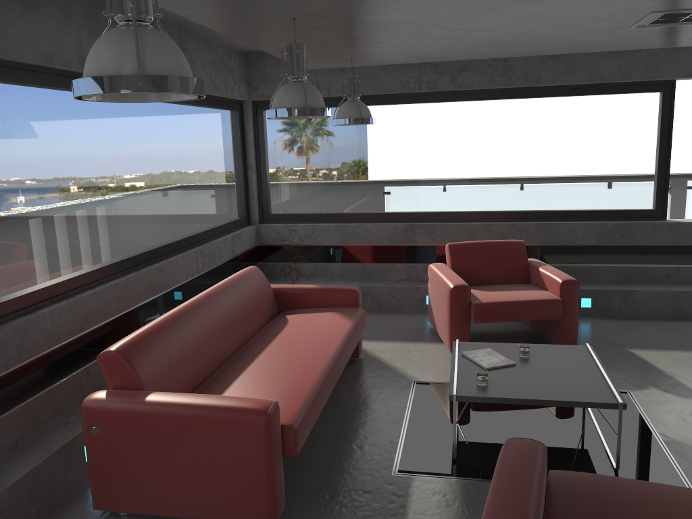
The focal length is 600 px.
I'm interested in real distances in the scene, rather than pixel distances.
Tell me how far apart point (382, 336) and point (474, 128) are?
2663 mm

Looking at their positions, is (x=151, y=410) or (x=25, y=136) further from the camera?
(x=25, y=136)

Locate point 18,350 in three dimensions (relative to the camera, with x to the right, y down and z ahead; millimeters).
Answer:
(-1901, 528, 3480)

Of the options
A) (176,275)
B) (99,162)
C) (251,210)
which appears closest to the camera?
(99,162)

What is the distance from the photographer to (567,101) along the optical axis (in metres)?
6.62

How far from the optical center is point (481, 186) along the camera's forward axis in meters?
6.97

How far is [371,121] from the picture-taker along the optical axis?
5.19 m

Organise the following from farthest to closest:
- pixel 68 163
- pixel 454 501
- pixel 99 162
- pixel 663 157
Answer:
pixel 663 157, pixel 99 162, pixel 68 163, pixel 454 501

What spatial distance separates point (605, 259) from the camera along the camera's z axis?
6.68m

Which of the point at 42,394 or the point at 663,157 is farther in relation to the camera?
the point at 663,157

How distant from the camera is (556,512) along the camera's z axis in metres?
2.29

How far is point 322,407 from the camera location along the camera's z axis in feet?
11.8

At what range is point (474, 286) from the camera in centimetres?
590

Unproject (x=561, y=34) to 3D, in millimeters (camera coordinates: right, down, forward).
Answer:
(1559, -1627, 4327)

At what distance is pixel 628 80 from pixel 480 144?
64.5 inches

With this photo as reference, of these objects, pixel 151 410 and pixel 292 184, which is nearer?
pixel 151 410

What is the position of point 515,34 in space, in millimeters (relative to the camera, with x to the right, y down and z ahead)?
(1203, -1602, 4259)

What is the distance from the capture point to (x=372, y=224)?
7.14 meters

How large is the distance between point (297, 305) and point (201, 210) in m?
1.66

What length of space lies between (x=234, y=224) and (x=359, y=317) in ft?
8.51

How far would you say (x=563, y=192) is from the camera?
6809 mm

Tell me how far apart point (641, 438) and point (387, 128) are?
4416 millimetres

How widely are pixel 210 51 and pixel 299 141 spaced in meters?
1.62
